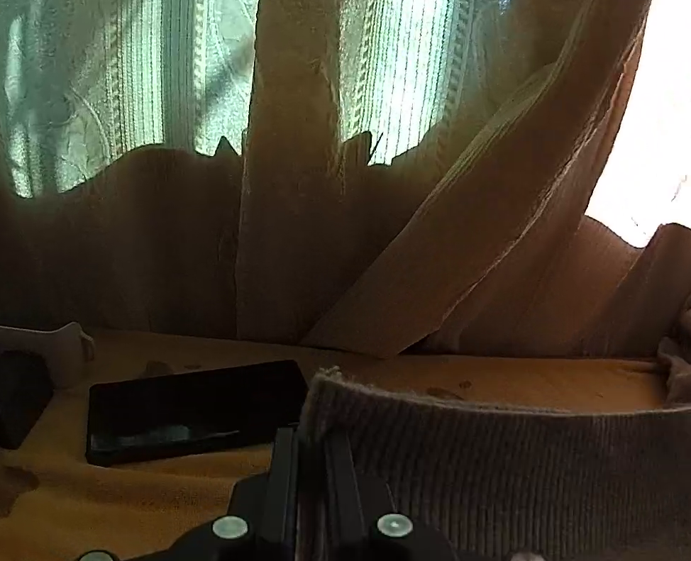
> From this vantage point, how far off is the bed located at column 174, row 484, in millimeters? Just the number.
227
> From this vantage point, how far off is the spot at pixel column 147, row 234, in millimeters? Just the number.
340
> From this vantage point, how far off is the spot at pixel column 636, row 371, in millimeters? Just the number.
383
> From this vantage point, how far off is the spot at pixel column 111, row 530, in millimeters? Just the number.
190
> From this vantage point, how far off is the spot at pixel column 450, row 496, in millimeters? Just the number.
122
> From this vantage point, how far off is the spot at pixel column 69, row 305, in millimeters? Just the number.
344
